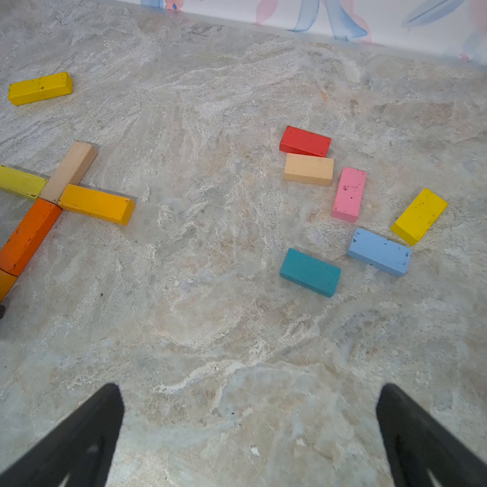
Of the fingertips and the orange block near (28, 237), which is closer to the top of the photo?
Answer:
The orange block near (28, 237)
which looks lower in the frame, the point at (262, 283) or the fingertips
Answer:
The fingertips
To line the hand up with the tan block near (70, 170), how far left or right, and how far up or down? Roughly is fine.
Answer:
24 cm left; 1 cm up
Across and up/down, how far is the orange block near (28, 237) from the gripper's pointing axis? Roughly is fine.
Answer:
27 cm left; 5 cm down
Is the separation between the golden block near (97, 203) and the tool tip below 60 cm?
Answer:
Yep
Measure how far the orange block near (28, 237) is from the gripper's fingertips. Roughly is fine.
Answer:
36 cm
